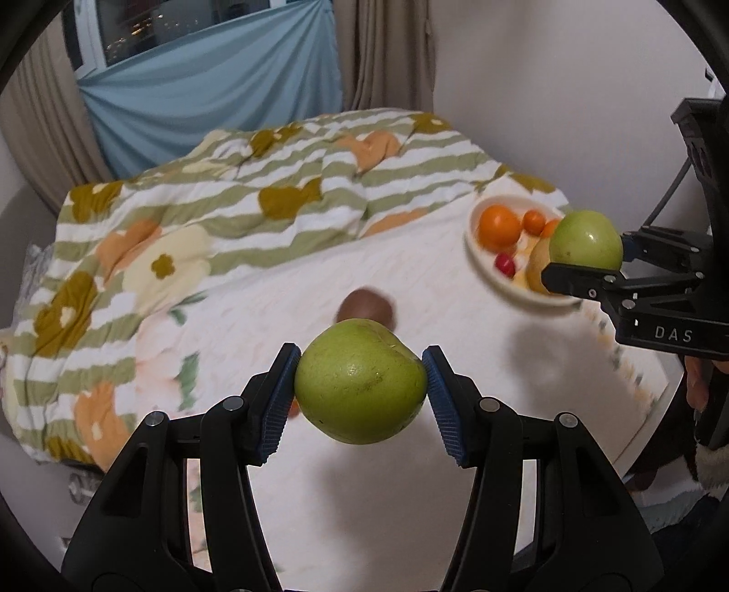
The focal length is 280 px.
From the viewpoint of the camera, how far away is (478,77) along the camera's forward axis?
33.48 inches

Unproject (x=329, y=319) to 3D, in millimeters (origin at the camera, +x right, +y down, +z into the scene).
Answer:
(-36, 44, 299)

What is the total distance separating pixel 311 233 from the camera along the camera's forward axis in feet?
1.85

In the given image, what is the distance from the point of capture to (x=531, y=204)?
14.46 inches

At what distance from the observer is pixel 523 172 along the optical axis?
0.89 metres

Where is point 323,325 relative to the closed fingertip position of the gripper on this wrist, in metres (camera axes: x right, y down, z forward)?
(-0.042, 0.015, 0.164)

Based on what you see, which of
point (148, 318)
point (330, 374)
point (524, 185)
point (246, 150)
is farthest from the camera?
point (246, 150)

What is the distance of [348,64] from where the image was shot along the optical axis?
41.08 inches

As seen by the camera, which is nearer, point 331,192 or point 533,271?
point 533,271

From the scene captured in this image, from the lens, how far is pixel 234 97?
1.06 m

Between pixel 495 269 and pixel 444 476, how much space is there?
0.23 meters

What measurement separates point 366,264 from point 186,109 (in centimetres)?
133.9

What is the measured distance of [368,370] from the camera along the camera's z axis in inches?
3.58

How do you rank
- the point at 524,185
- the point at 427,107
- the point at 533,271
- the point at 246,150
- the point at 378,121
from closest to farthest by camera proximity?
the point at 533,271 → the point at 524,185 → the point at 246,150 → the point at 378,121 → the point at 427,107

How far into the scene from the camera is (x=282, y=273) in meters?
0.34

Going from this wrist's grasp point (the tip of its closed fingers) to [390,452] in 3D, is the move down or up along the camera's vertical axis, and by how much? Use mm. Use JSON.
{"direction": "down", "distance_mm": 119}

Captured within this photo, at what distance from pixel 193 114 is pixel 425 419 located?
1.51 m

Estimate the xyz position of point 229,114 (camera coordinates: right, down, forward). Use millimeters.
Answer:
(-663, -820, 1114)

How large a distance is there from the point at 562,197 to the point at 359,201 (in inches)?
20.68

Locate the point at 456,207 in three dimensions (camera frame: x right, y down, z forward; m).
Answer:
(0.151, -0.114, 0.423)

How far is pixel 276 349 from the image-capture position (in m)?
0.28

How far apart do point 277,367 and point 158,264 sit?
2.191 ft

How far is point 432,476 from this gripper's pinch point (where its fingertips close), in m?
0.17

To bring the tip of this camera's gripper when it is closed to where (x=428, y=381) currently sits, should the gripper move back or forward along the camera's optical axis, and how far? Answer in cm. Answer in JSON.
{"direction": "back", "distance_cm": 2.7}

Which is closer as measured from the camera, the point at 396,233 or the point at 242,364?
the point at 242,364

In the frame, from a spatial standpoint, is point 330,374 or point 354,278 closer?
point 330,374

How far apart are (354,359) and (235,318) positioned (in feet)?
0.84
